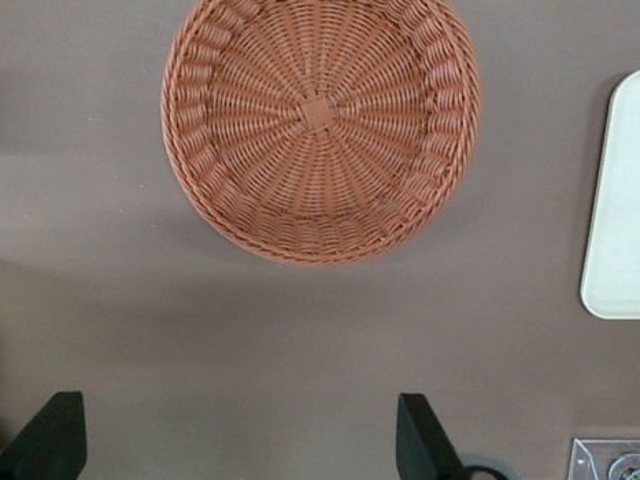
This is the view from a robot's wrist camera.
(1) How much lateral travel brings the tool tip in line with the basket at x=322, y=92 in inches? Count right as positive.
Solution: 2.0
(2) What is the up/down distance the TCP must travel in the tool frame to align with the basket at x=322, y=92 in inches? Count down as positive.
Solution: -5.0
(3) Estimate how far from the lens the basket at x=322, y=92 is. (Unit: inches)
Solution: 20.6
